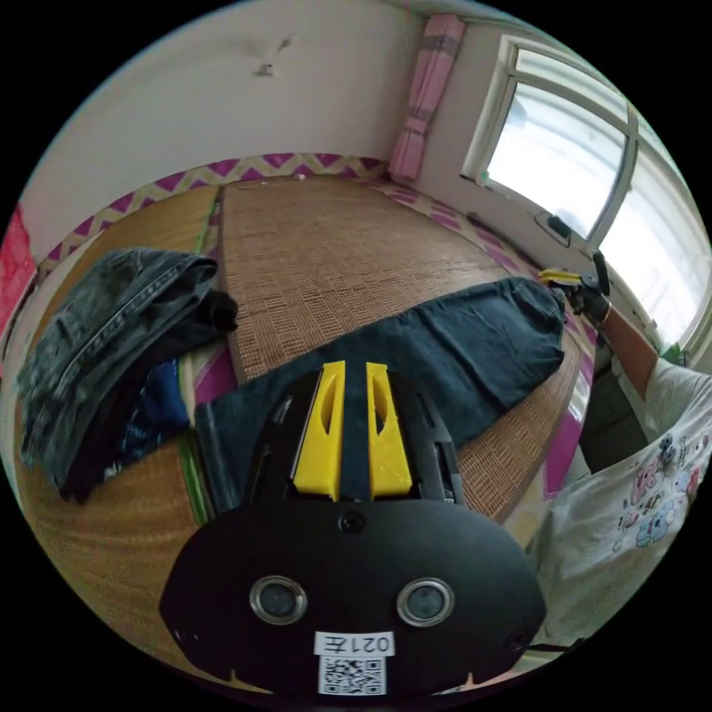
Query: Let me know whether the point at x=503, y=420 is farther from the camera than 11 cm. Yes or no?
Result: yes
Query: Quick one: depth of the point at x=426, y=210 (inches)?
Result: Looks like 35.5 in.
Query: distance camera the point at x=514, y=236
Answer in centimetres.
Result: It's 91.1 cm away.
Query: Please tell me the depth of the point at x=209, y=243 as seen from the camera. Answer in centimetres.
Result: I'd say 41.8 cm.
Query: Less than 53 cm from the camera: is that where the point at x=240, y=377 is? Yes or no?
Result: yes
